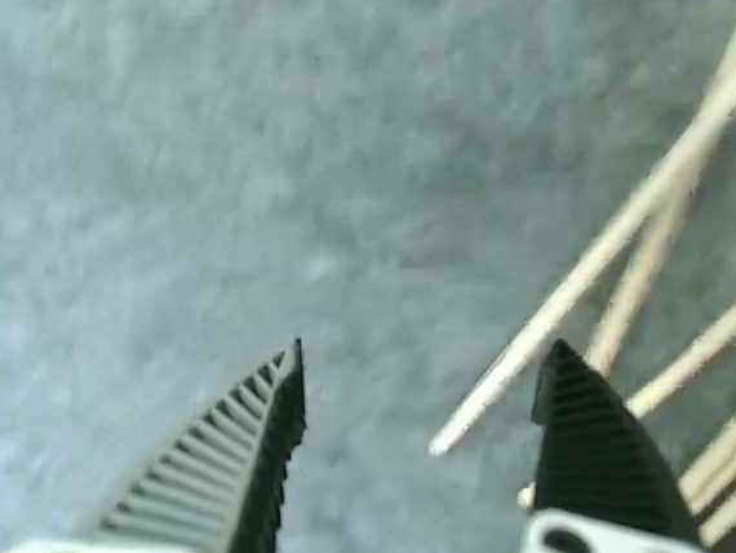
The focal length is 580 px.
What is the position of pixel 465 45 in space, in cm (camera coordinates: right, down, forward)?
(2.9, -6.9, 17.7)

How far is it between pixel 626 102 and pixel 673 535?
13.5 cm

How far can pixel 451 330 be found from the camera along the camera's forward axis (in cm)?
19.1

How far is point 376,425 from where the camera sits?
19.9 centimetres

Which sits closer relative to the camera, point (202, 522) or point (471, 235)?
point (202, 522)

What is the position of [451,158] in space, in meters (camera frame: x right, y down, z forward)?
(0.026, -0.037, 0.182)

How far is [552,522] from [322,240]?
127 mm

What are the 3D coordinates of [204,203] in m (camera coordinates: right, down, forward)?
(-0.053, -0.024, 0.190)

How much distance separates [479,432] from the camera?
0.644 feet

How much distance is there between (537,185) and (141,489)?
14.2 centimetres

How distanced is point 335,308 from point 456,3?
0.100 metres

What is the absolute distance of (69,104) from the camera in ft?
0.617

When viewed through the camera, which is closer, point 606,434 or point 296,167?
point 606,434

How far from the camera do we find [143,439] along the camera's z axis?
20.5 cm

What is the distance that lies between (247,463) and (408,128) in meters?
0.121

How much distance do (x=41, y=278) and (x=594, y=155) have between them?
0.185 meters

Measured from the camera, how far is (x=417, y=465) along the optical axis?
0.200 m

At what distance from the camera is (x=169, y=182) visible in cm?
19.0

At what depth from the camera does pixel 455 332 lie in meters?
0.191

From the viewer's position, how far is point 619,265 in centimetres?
18.4

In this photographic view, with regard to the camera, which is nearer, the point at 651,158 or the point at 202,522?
the point at 202,522
